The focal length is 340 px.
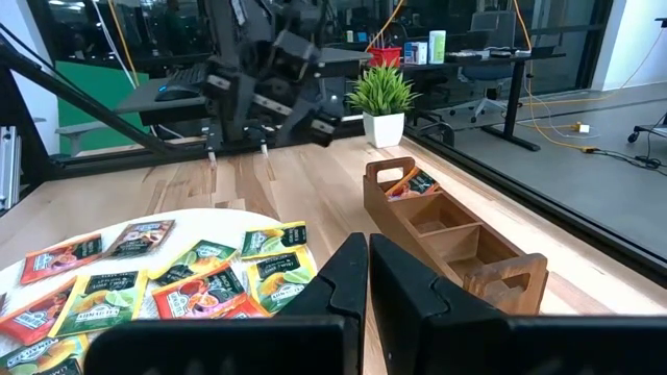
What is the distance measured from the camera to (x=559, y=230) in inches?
15.66

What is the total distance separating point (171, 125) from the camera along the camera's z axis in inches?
39.76

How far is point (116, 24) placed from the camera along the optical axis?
3.01 meters

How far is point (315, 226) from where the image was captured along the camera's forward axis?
43.1cm

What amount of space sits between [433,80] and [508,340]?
3.77 m

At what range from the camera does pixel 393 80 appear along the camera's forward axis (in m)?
0.66

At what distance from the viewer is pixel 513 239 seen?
387 millimetres

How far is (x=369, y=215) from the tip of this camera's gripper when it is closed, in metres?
0.35

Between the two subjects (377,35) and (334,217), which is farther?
(377,35)

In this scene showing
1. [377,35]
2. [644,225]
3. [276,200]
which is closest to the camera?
[276,200]

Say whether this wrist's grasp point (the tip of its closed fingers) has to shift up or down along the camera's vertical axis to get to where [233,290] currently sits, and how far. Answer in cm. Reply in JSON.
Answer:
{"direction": "down", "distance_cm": 8.0}

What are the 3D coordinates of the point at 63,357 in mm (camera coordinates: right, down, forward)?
(-216, 132, 261)

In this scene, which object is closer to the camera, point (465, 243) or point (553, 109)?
point (465, 243)

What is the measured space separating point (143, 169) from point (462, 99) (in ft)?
14.09

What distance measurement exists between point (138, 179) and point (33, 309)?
1.124ft

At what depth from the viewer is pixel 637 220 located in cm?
189.4

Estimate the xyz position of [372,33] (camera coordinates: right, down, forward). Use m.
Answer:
(0.294, -1.379, 2.982)

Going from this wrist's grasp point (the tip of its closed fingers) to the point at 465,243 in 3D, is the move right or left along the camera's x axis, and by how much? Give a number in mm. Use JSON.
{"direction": "right", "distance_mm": 115}

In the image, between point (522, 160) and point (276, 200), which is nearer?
point (276, 200)

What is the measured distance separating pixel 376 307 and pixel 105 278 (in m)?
0.37

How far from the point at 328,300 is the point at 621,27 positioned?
17.978ft

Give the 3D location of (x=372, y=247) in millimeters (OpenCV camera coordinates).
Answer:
(9, 16, 93)

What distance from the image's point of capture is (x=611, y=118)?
368.5 centimetres

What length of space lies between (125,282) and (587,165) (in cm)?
320.1

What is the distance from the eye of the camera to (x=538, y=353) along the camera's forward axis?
35 mm

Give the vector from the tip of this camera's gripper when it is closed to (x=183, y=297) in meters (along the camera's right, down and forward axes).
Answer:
(-0.159, 0.085, 0.210)

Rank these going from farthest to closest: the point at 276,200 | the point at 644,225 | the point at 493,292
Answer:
the point at 644,225, the point at 276,200, the point at 493,292
